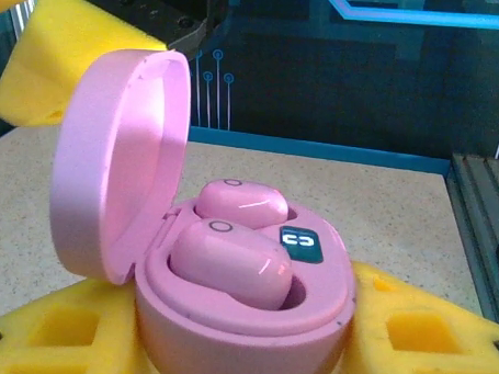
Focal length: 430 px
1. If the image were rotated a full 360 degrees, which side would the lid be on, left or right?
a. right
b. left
b
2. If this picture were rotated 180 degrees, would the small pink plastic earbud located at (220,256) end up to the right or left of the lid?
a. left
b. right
a
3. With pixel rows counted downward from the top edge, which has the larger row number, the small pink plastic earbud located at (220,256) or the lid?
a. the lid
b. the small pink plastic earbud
b
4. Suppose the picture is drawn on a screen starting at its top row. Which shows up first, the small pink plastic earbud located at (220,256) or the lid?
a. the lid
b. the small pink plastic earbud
a
